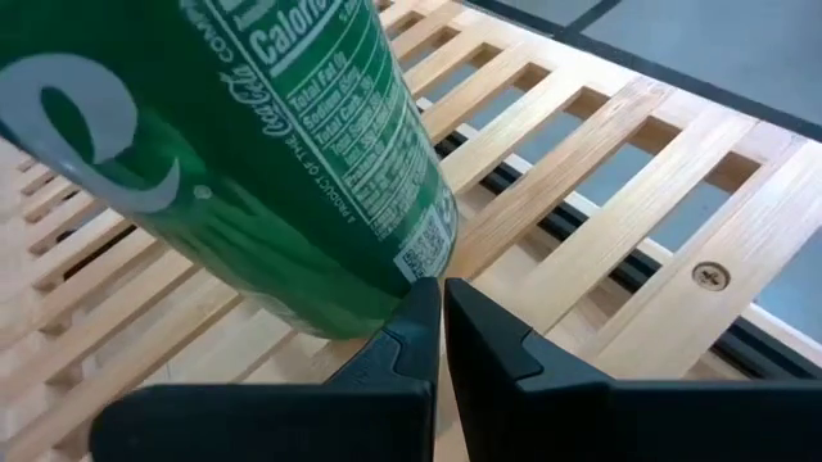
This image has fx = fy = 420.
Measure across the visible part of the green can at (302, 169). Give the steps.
Physical size ≈ 7.8 cm
Edge pixels: (54, 169), (437, 169)
Size in pixels = 437 - 54 = 383 px
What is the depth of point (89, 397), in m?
0.141
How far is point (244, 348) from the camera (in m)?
0.135
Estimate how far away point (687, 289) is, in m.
0.108
